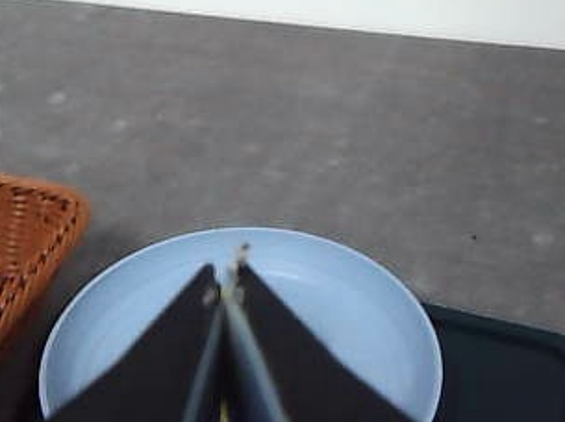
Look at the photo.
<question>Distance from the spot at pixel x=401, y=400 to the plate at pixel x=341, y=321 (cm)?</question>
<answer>Somewhere around 6.3 cm.</answer>
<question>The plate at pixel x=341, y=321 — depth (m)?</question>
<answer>Around 0.470 m.</answer>
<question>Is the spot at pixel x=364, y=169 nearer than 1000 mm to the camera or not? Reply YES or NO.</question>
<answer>YES</answer>
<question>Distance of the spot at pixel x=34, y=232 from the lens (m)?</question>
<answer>I'd say 0.496 m.</answer>
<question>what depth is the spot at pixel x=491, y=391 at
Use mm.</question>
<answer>About 442 mm.</answer>
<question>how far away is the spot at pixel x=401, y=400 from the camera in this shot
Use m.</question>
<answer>0.421 m or so.</answer>
